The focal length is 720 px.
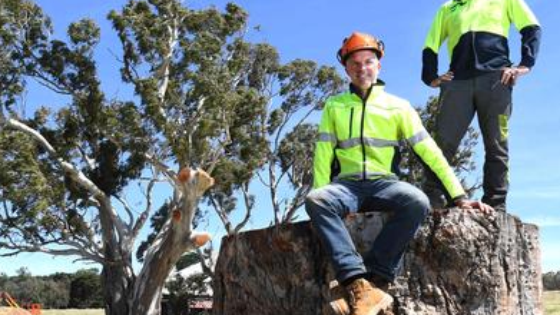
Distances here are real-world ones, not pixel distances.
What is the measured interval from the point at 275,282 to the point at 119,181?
69.5 feet

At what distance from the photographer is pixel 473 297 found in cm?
370

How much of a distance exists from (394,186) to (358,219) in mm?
244

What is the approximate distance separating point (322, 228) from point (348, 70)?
3.27 feet

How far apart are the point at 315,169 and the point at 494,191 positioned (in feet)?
4.17

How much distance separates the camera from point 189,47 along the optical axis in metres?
22.4

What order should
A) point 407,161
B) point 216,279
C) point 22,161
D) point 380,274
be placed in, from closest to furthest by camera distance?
1. point 380,274
2. point 216,279
3. point 22,161
4. point 407,161

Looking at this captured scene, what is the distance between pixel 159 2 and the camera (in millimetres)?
23533

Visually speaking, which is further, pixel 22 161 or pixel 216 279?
pixel 22 161

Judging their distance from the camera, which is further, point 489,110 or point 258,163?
point 258,163

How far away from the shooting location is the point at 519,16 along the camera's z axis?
473 cm

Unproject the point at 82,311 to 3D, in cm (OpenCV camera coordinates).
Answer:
(-1145, 890, 4197)

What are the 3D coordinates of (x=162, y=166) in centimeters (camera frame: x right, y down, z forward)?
(-367, 29, 2251)

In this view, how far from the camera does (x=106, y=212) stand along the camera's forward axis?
77.0 feet

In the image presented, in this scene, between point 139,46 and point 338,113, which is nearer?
point 338,113

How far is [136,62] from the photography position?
23042 mm

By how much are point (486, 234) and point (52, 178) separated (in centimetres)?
2035

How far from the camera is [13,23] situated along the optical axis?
70.4 ft

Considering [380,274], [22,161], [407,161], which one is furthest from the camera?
[407,161]

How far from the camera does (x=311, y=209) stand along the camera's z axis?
3585mm

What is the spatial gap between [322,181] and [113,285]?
20.8 meters

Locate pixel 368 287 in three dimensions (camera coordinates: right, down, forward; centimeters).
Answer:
(41, 60, 339)

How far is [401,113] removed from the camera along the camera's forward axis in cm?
395
